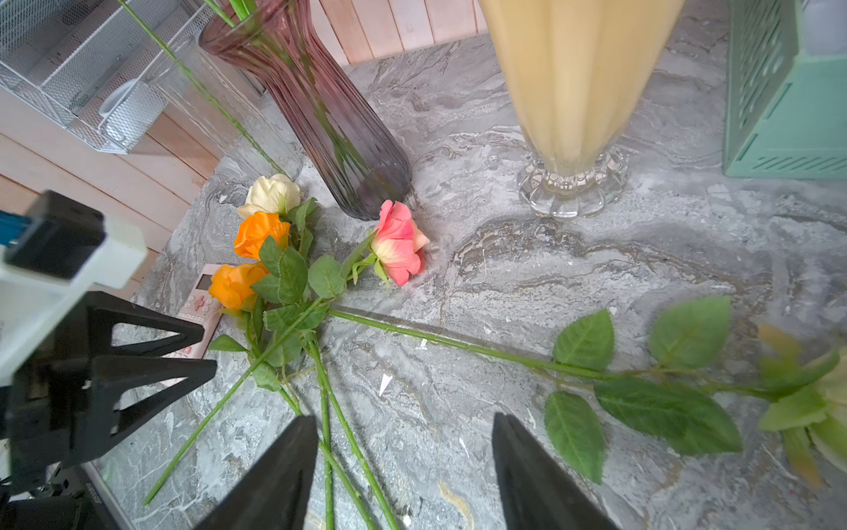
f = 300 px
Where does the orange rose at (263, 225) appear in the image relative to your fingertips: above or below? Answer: above
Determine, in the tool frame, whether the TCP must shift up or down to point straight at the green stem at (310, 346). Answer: down
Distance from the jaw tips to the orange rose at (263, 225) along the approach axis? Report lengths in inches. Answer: roughly 11.4in
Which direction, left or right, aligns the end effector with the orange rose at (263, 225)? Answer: left
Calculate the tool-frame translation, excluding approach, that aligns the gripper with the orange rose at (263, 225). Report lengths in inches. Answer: 7.2in left, 1.6in down
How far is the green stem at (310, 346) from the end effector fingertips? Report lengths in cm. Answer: roughly 24.3cm
